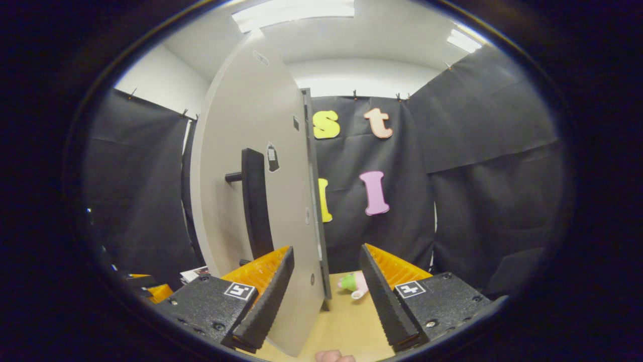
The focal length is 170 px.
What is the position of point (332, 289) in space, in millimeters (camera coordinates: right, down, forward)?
(51, 620, 681)

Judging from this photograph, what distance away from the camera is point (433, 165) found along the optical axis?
0.907 m

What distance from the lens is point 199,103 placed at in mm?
1209

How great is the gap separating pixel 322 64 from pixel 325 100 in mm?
767

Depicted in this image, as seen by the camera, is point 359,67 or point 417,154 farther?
point 359,67

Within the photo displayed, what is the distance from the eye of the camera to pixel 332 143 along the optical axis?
1063mm

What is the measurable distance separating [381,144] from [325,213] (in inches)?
25.78

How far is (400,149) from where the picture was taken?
1021 millimetres

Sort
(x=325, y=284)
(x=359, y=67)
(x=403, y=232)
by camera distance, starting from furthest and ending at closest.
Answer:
(x=359, y=67) → (x=403, y=232) → (x=325, y=284)

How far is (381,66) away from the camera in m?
1.252

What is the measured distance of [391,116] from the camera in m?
1.053

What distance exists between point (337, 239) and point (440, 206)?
2.473ft

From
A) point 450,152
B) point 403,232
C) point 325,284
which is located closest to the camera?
point 325,284

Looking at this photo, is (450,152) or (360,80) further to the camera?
(360,80)

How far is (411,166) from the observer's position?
99.7 centimetres

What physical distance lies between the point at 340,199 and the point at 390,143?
56.9 centimetres

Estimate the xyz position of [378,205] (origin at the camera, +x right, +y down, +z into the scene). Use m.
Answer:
(0.356, 0.157, 1.002)

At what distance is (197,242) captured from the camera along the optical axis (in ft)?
2.930

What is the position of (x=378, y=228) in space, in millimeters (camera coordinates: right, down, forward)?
(367, 329, 1004)

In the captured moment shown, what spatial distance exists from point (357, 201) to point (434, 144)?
0.685 metres

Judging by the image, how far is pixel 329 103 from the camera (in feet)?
3.603

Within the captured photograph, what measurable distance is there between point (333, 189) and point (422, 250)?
0.867 metres
